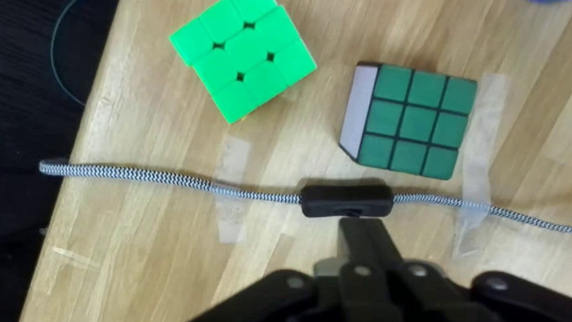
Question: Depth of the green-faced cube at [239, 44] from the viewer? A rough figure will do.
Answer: Estimated at 24 cm.

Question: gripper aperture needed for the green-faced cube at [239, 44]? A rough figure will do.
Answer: Looks like 5 cm.

